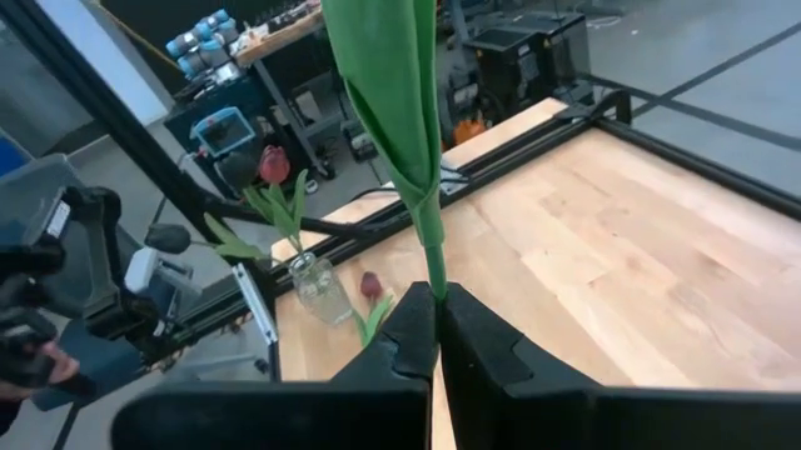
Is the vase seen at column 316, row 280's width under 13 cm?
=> yes
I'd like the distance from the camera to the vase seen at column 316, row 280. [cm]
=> 63.1 cm
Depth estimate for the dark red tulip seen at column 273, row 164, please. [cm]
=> 46.4 cm
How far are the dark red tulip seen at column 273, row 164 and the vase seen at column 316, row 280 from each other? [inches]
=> 9.0 in
